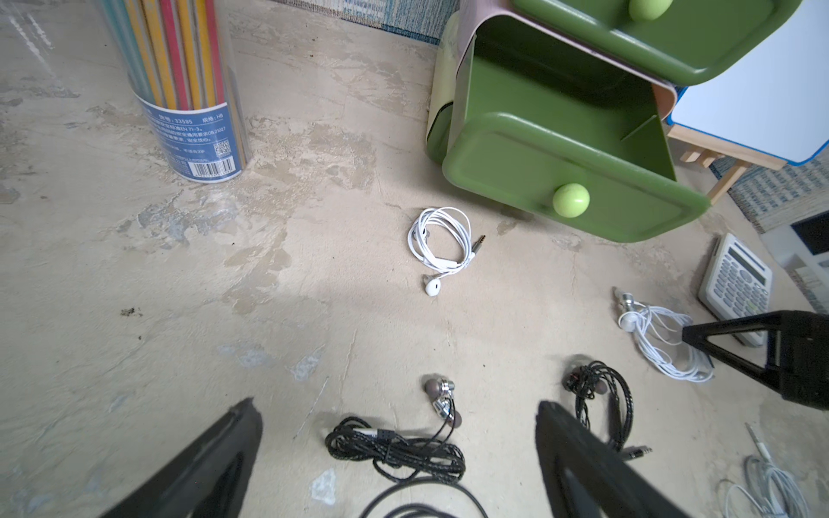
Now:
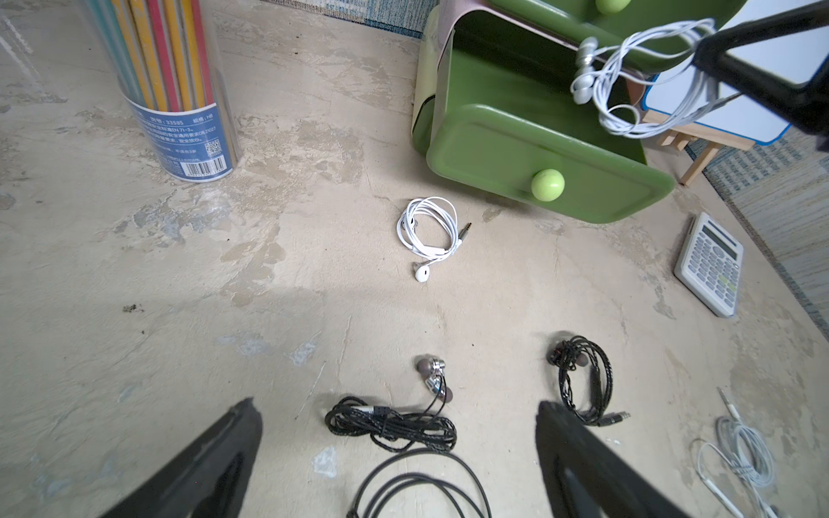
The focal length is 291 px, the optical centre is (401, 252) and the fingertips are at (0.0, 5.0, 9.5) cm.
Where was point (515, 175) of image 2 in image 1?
[536, 188]
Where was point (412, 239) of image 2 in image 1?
[423, 250]
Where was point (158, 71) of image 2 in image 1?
[168, 69]
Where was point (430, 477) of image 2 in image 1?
[435, 510]
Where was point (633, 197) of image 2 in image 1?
[662, 217]
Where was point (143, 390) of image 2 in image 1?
[135, 399]
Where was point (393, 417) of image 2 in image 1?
[397, 442]
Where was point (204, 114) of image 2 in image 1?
[214, 113]
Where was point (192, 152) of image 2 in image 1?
[200, 152]
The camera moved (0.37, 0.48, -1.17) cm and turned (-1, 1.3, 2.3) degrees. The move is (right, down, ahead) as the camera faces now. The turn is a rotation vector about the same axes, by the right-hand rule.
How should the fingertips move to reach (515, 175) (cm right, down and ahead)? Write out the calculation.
Match in image 1: (536, 188)
Lens distortion: small
Without the rotation = (536, 188) rotated by (1, -1.3, -2.3) degrees = (526, 178)
Parallax in x = 526 − 515 = 11 px
Pixels from centre = 526 − 401 = 125 px
Depth = (focal length × move right − pixels from centre × move ahead) / parallax = (291 × 0.37 − 125 × (-1.17)) / 11 = (107.67 − (-146.25)) / 11 = 253.92 / 11 = 23.1 cm
Right of the camera ≈ 9.1 cm
Down from the camera ≈ -5.8 cm
Offset = (right, down, depth) − fingertips = (9.1, -5.8, 23.1) − (0.0, 5.0, 9.5) = (9.1, -10.8, 13.6) cm
Between the fingers? no
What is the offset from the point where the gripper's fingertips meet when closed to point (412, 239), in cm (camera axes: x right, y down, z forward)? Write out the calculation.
Match in image 1: (423, 250)
Lens distortion: small
Without the rotation = (423, 250) rotated by (1, -1.3, -2.3) degrees = (416, 244)
Parallax in y = 244 − 239 = 5 px, too small to triangulate
Estimated depth ≈ 28.0 cm
Right of the camera ≈ 1.0 cm
Down from the camera ≈ -1.1 cm
Offset = (right, down, depth) − fingertips = (1.0, -1.1, 28.0) − (0.0, 5.0, 9.5) = (1.0, -6.1, 18.5) cm
Between the fingers? no
